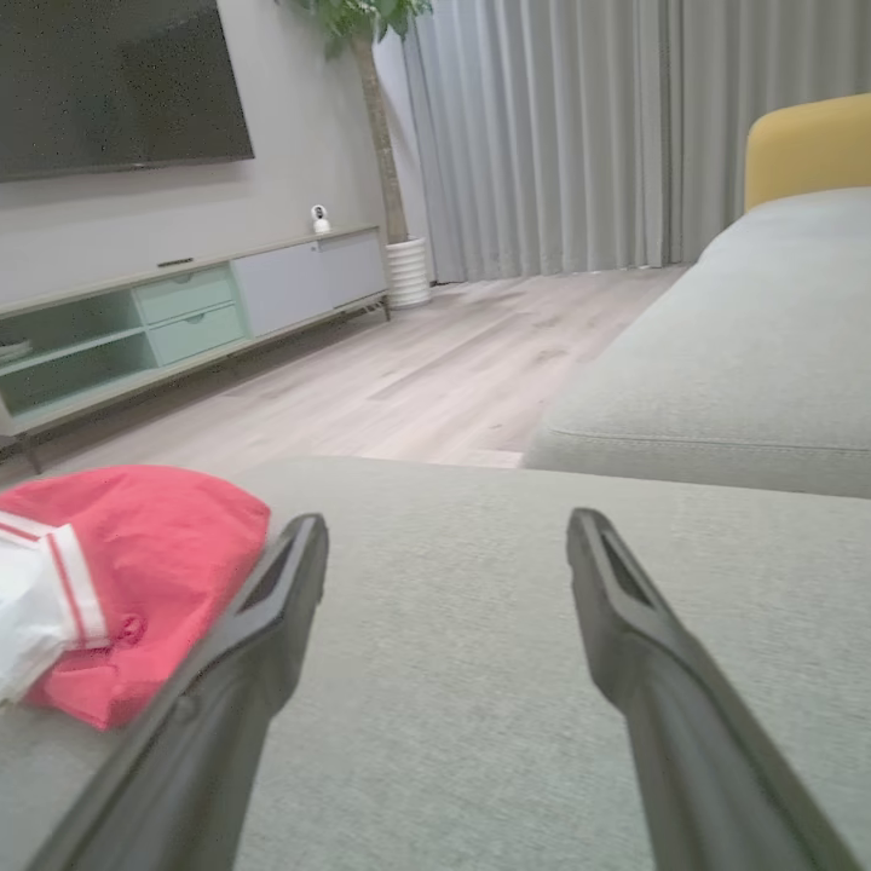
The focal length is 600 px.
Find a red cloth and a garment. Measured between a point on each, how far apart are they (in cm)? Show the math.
Red cloth: at (167, 524), depth ≈ 32.6 cm
Garment: at (114, 554), depth ≈ 31.4 cm
Difference across the image ≈ 2.8 cm
Depth difference = 32.6 - 31.4 = 1.2 cm
Total distance = sqrt(difference across the image^2 + depth difference^2) = sqrt(2.8^2 + 1.2^2) = 3.0 cm
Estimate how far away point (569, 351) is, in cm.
209.3
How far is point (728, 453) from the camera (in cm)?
51.8
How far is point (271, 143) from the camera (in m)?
2.879
